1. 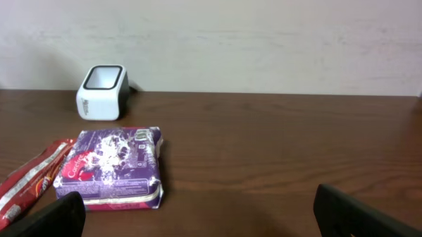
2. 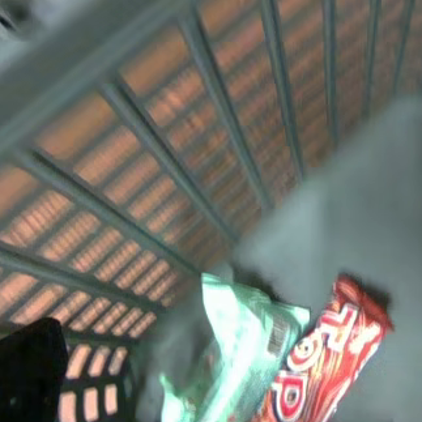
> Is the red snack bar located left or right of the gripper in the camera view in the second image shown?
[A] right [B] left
[A] right
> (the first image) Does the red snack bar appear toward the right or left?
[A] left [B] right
[A] left
